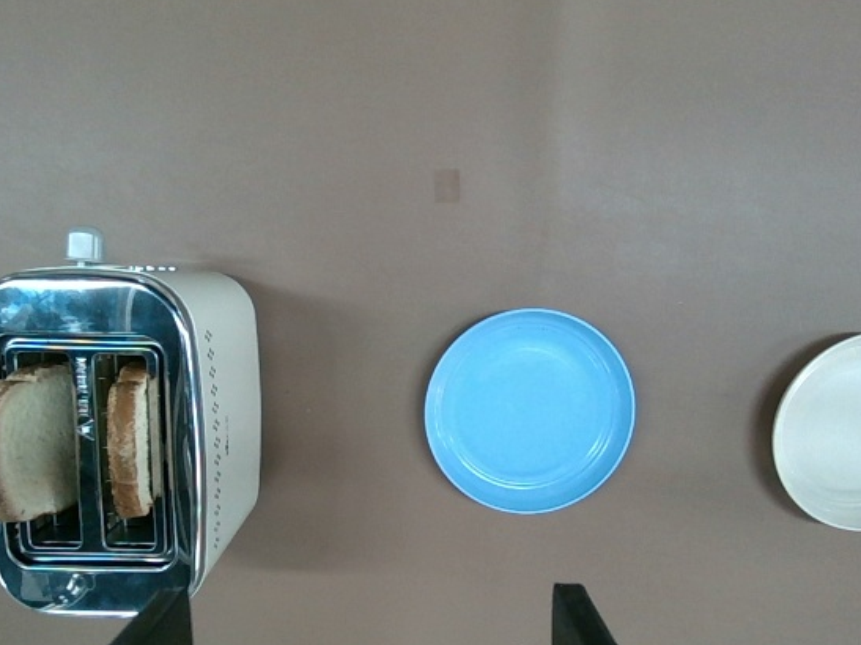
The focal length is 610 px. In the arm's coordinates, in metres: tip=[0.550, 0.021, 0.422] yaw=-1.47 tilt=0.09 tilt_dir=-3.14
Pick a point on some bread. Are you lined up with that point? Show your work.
Bread: at (19, 422)
Where the gripper would land: (407, 354)
Offset right in the image ≈ -0.246 m
Offset up in the image ≈ -0.008 m
Image right, in the arm's axes = (cos(yaw), sin(yaw)) = (cos(-1.47), sin(-1.47)) = (0.101, -0.995)
Image up, in the arm's axes = (-sin(yaw), cos(yaw)) = (0.995, 0.101)
Move = offset right × image right + offset up × image up = -0.246 × (0.101, -0.995) + (-0.008) × (0.995, 0.101) = (-0.033, 0.244) m
New position = tip + move = (0.550, 0.021) + (-0.033, 0.244) = (0.517, 0.265) m
Length of the move = √((-0.033)² + 0.244²) = 0.246 m
Lined up (within 0.02 m)? 0.246 ≥ 0.02, so no
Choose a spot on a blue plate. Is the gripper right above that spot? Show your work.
Blue plate: at (529, 411)
Where the gripper would land: (407, 354)
Offset right in the image ≈ 0.117 m
Offset up in the image ≈ -0.057 m
Image right, in the arm's axes = (cos(yaw), sin(yaw)) = (cos(-1.47), sin(-1.47)) = (0.101, -0.995)
Image up, in the arm's axes = (-sin(yaw), cos(yaw)) = (0.995, 0.101)
Move = offset right × image right + offset up × image up = 0.117 × (0.101, -0.995) + (-0.057) × (0.995, 0.101) = (-0.045, -0.122) m
New position = tip + move = (0.550, 0.021) + (-0.045, -0.122) = (0.505, -0.101) m
Length of the move = √((-0.045)² + (-0.122)²) = 0.130 m
Lined up (within 0.02 m)? 0.130 ≥ 0.02, so no
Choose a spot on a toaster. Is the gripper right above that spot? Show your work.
Toaster: at (85, 313)
Where the gripper would land: (407, 354)
Offset right in the image ≈ -0.207 m
Offset up in the image ≈ 0.059 m
Image right, in the arm's axes = (cos(yaw), sin(yaw)) = (cos(-1.47), sin(-1.47)) = (0.101, -0.995)
Image up, in the arm's axes = (-sin(yaw), cos(yaw)) = (0.995, 0.101)
Move = offset right × image right + offset up × image up = -0.207 × (0.101, -0.995) + 0.059 × (0.995, 0.101) = (0.038, 0.212) m
New position = tip + move = (0.550, 0.021) + (0.038, 0.212) = (0.588, 0.233) m
Length of the move = √(0.038² + 0.212²) = 0.215 m
Lined up (within 0.02 m)? 0.215 ≥ 0.02, so no
